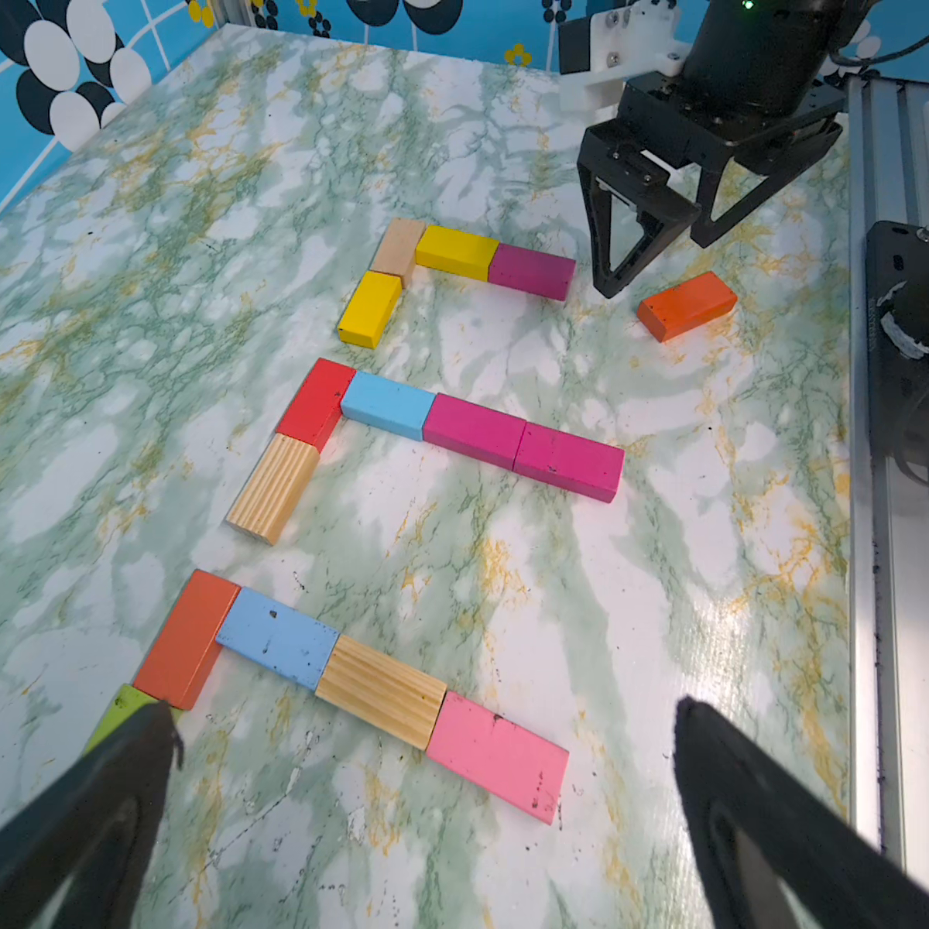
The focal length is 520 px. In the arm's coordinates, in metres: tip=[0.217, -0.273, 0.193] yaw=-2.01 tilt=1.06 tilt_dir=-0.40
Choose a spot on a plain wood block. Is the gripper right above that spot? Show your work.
Plain wood block: pixel (385, 691)
Going straight down, the gripper lands at: (439, 776)
Error right in the image ≈ -0.026 m
Error up in the image ≈ 0.033 m
Image right, in the arm's axes = (cos(yaw), sin(yaw)) = (cos(-2.01), sin(-2.01)) = (-0.425, -0.905)
Image up, in the arm's axes = (-sin(yaw), cos(yaw)) = (0.905, -0.425)
Move = error right × image right + error up × image up = -0.026 × (-0.425, -0.905) + 0.033 × (0.905, -0.425) = (0.041, 0.010) m
New position = tip + move = (0.217, -0.273) + (0.041, 0.010) = (0.258, -0.263) m
Length of the move = √(0.041² + 0.010²) = 0.042 m
Lined up (within 0.02 m)? 0.042 ≥ 0.02, so no
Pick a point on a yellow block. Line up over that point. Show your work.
Yellow block: pixel (369, 311)
Going straight down, the gripper lands at: (439, 776)
Error right in the image ≈ -0.042 m
Error up in the image ≈ 0.271 m
Image right, in the arm's axes = (cos(yaw), sin(yaw)) = (cos(-2.01), sin(-2.01)) = (-0.425, -0.905)
Image up, in the arm's axes = (-sin(yaw), cos(yaw)) = (0.905, -0.425)
Move = error right × image right + error up × image up = -0.042 × (-0.425, -0.905) + 0.271 × (0.905, -0.425) = (0.263, -0.077) m
New position = tip + move = (0.217, -0.273) + (0.263, -0.077) = (0.480, -0.350) m
Length of the move = √(0.263² + (-0.077)²) = 0.274 m
Lined up already (within 0.02 m)? 0.274 ≥ 0.02, so no
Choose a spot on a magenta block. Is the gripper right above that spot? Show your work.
Magenta block: pixel (570, 462)
Going straight down, the gripper lands at: (439, 776)
Error right in the image ≈ 0.081 m
Error up in the image ≈ 0.149 m
Image right, in the arm's axes = (cos(yaw), sin(yaw)) = (cos(-2.01), sin(-2.01)) = (-0.425, -0.905)
Image up, in the arm's axes = (-sin(yaw), cos(yaw)) = (0.905, -0.425)
Move = error right × image right + error up × image up = 0.081 × (-0.425, -0.905) + 0.149 × (0.905, -0.425) = (0.100, -0.137) m
New position = tip + move = (0.217, -0.273) + (0.100, -0.137) = (0.317, -0.410) m
Length of the move = √(0.100² + (-0.137)²) = 0.170 m
Lined up (within 0.02 m)? 0.170 ≥ 0.02, so no
